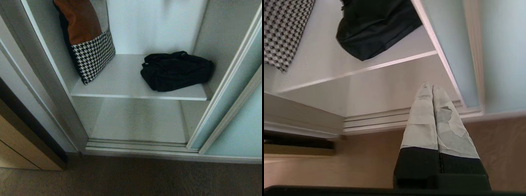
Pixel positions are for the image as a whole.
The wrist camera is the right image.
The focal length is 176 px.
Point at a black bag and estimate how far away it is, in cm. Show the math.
Pixel: (375, 25)
Opposite edges: (337, 30), (413, 30)
Size in pixels = 413 − 337 = 76 px
Physical size ≈ 21.4 cm
Distance = focal length × physical size ÷ size in pixels = 176 × 21.4 ÷ 76 = 49.6 cm
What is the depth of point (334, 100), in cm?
104.2
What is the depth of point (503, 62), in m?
0.376
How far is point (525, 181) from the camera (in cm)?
77.9
